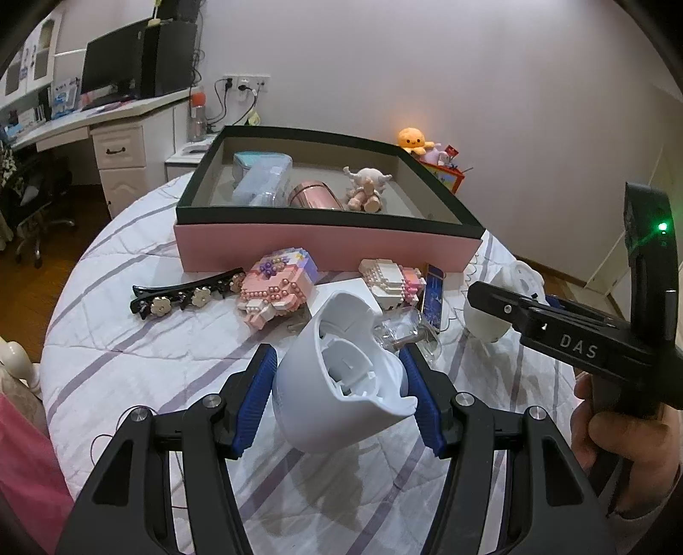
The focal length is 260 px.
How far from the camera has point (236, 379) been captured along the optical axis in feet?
0.278

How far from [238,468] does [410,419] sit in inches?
4.22

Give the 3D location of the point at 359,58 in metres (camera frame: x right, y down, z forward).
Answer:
(0.116, -1.061, 0.920)

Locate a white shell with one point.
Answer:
[342,380]

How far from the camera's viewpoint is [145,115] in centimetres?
65.4

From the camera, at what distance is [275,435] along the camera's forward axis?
124 mm

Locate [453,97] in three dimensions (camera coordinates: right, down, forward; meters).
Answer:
(0.625, -0.964, 1.026)

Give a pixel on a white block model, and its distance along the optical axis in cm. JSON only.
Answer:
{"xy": [391, 280], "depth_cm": 20.0}

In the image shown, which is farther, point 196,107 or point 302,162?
point 196,107

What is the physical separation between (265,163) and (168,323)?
6.03 inches

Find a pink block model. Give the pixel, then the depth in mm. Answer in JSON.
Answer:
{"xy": [275, 288], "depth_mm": 158}

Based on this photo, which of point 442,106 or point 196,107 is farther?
point 442,106

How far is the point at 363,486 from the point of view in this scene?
111 millimetres

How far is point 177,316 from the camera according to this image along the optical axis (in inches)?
6.25

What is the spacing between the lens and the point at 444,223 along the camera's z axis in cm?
21.6

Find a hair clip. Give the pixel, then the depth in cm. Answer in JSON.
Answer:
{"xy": [184, 295], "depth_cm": 16.2}

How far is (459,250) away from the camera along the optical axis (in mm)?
244

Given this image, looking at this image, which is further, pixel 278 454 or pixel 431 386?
pixel 278 454

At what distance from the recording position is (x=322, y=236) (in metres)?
0.197

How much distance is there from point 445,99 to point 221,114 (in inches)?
46.29

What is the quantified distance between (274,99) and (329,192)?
1215mm
